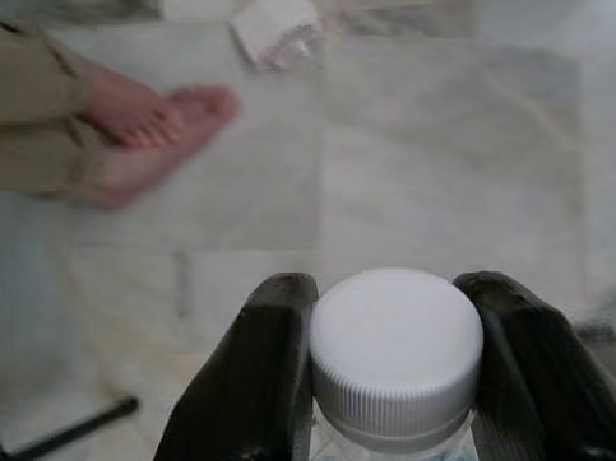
### Note to self: check how much farther pixel x=151, y=330 is from the camera than the white cap seen at x=394, y=340. Answer in millimeters.
707 millimetres

### Note to self: check how much farther pixel x=168, y=181 is from the camera than pixel x=588, y=288. Answer in millimeters.
161 millimetres

### How far away does pixel x=132, y=159 sit from the point where this was shot? Answer in millimeters.
724 millimetres

### Tell me the distance from the viewpoint to pixel x=346, y=59. Answer in millimeters.
704 millimetres

### How far would I have to move to get from the white cap seen at x=394, y=340 to pixel x=346, y=59 in a straight line? Answer in millimeters.
675 millimetres

### How far is pixel x=151, y=330 to pixel x=588, y=288? Answer in millimeters.
605 millimetres

